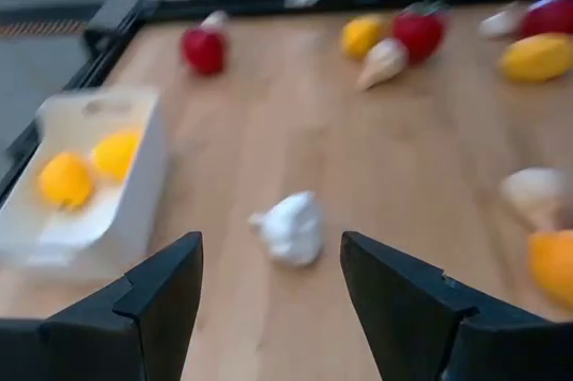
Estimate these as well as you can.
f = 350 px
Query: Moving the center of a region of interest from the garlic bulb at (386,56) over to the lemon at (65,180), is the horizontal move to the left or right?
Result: left
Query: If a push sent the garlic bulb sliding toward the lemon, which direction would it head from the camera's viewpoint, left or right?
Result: left
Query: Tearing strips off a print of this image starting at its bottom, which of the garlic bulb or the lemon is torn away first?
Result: the lemon
